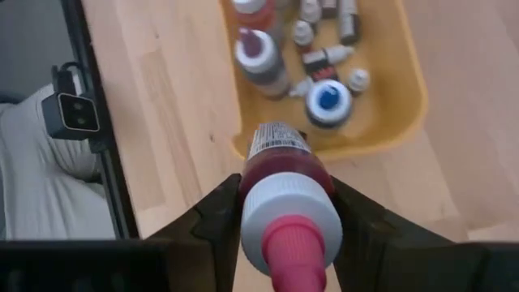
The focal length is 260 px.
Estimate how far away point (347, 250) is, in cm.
8.2
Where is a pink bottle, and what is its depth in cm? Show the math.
Position in the image: (290, 221)
Opposite edges: (243, 210), (332, 205)
Apparent size = √((332 - 243)² + (210 - 205)²) = 89 px
Actual size ≈ 2.4 cm
Distance from the camera = focal length · actual size / apparent size = 260 · 2.4 / 89 = 7.0 cm
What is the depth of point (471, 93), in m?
0.234
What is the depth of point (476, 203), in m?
0.228
